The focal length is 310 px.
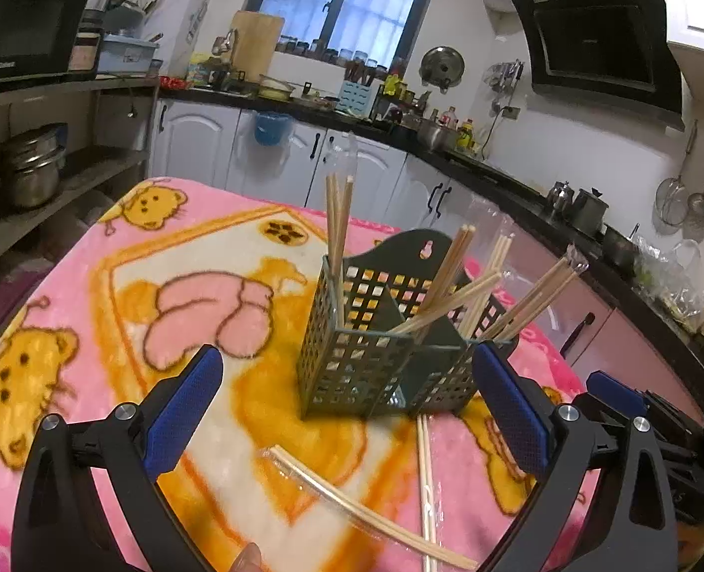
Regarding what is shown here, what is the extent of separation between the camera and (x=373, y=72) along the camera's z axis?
1.593 m

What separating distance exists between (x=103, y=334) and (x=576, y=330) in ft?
2.374

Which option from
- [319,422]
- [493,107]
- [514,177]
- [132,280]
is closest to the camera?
[319,422]

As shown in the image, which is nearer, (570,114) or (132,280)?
(132,280)

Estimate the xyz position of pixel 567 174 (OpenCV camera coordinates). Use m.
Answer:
(0.960, -0.473, 1.045)

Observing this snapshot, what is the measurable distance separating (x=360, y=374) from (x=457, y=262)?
0.110 m

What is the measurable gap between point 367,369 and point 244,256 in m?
0.274

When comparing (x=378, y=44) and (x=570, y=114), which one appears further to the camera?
(x=378, y=44)

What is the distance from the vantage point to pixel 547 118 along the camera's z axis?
1142mm

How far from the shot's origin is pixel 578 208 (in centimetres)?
85.9

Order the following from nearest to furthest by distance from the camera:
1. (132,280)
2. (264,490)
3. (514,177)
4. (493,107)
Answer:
(264,490), (132,280), (514,177), (493,107)

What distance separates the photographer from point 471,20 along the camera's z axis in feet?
4.541

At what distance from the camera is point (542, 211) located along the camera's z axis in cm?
83.8

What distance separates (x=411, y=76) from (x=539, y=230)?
1.570 metres

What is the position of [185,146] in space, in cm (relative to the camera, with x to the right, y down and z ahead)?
(-77.4, -63.7, 116.7)

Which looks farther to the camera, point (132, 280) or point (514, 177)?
point (514, 177)

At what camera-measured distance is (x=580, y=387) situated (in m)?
0.394

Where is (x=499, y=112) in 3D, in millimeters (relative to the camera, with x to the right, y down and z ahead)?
(900, -1018, 1473)

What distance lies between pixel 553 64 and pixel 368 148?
1.044m

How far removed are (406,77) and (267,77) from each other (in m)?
0.868

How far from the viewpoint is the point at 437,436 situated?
0.879 ft

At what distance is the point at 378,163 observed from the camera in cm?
138.4

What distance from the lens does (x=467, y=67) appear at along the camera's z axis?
157.4 centimetres
